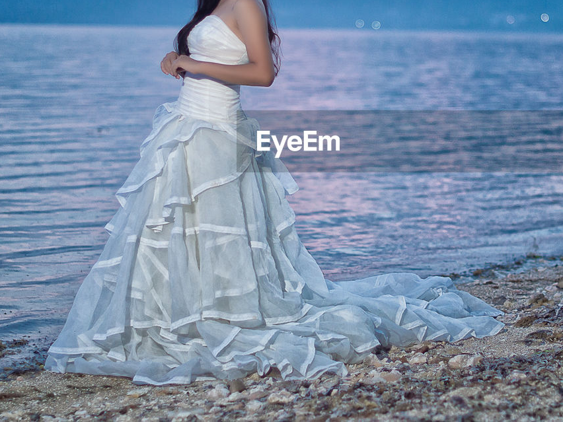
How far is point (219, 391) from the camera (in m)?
4.15
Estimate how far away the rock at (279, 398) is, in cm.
401.2
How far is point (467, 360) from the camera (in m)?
4.41
